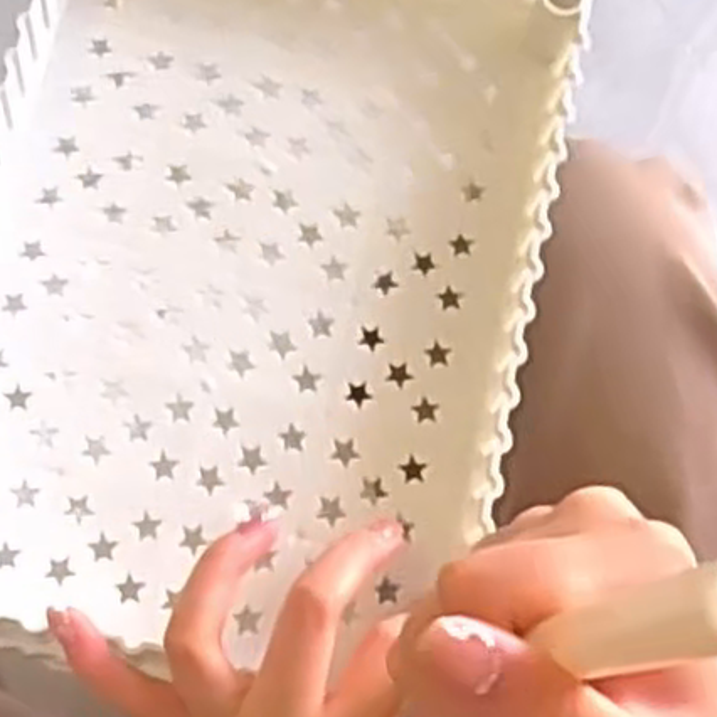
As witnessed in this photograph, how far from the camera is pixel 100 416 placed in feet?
1.34

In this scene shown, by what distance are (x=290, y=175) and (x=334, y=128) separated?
2.6 centimetres

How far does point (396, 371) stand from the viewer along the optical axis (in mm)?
428

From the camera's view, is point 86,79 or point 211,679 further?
point 86,79

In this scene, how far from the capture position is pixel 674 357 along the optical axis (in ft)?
1.47

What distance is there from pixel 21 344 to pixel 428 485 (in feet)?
0.49

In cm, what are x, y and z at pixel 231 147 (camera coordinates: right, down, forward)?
(-4.8, -7.9, 44.4)

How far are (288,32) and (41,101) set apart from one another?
98 mm

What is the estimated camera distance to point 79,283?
423 mm

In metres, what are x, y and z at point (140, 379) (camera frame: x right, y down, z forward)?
(-0.077, 0.007, 0.417)

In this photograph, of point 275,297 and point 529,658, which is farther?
point 275,297

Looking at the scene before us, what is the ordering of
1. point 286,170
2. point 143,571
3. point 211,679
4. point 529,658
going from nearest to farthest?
point 529,658 → point 211,679 → point 143,571 → point 286,170

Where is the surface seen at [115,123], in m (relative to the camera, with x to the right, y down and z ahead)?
(-0.091, -0.088, 0.443)

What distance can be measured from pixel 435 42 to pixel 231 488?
7.50 inches

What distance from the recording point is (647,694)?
9.71 inches

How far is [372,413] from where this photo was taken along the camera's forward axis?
1.385 ft

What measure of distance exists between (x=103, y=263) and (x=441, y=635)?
0.25m

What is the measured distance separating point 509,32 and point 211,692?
0.904 ft

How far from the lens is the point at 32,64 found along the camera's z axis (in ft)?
1.42

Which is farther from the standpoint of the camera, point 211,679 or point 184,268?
point 184,268

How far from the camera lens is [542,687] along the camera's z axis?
22.3 centimetres

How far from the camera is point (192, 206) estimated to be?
0.44 metres

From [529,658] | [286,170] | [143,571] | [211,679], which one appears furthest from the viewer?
[286,170]
